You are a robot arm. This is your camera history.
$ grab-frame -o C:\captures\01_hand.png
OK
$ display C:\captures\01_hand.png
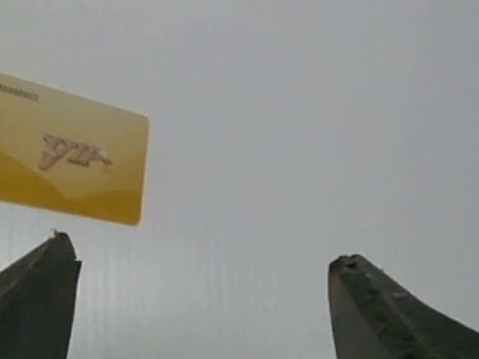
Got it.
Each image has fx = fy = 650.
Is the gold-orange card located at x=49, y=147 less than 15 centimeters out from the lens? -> no
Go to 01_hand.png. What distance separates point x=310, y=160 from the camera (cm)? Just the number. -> 37.3
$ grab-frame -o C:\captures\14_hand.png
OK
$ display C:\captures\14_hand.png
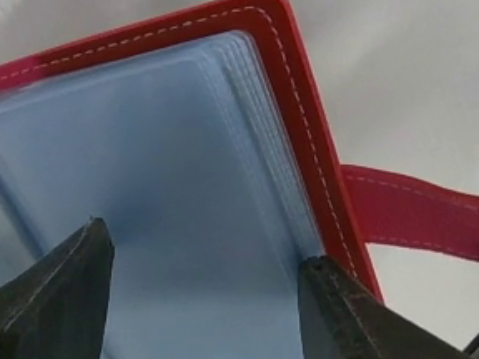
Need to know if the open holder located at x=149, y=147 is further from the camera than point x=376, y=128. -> no
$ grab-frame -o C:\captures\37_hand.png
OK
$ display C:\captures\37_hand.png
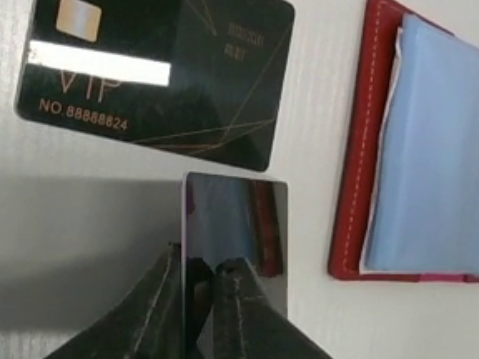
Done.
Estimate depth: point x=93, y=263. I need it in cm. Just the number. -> 16.2
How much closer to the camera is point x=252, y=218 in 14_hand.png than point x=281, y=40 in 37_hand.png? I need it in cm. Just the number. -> 6.6
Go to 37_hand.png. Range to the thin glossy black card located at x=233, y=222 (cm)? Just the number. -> 16.5
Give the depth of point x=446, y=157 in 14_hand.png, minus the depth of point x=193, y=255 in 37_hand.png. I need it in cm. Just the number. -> 10.1
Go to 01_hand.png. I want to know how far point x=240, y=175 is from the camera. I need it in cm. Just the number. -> 33.9
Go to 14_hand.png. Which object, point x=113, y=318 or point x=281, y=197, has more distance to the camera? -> point x=113, y=318
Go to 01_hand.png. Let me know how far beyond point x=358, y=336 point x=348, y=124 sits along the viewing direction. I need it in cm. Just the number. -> 27.8
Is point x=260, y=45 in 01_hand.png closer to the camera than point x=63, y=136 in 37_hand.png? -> no
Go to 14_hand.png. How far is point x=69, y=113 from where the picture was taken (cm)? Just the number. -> 13.6
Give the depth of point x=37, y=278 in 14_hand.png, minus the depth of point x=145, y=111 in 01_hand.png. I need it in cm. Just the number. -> -19.2
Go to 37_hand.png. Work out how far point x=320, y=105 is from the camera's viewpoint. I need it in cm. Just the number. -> 22.0
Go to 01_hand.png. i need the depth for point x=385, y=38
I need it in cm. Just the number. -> 43.8
